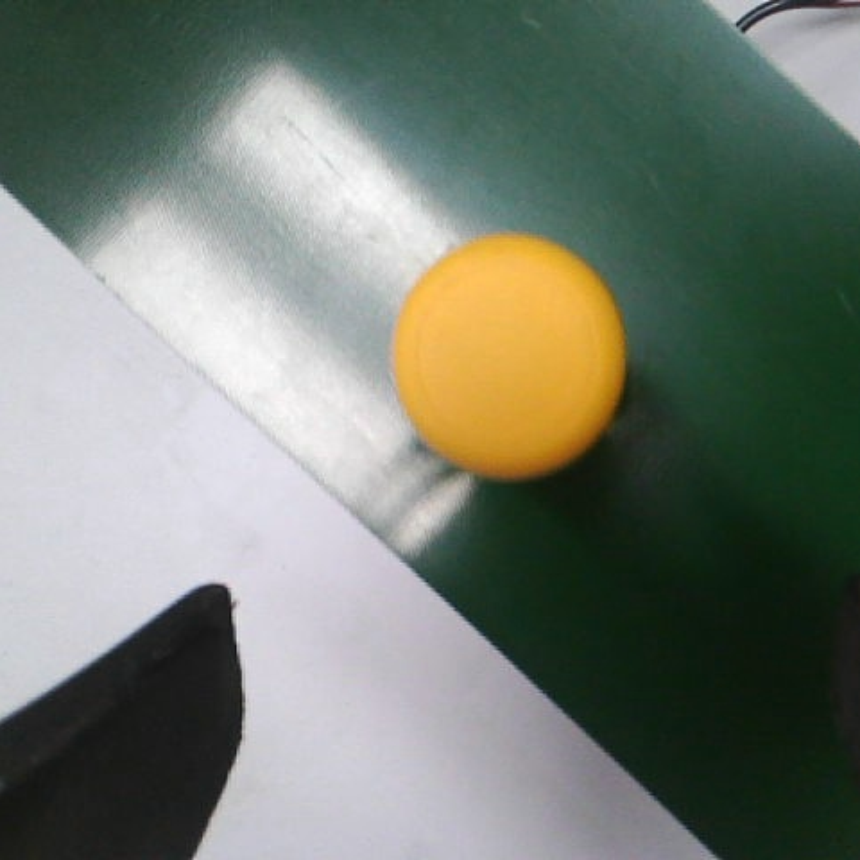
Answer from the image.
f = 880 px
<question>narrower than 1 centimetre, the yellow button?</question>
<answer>No.</answer>
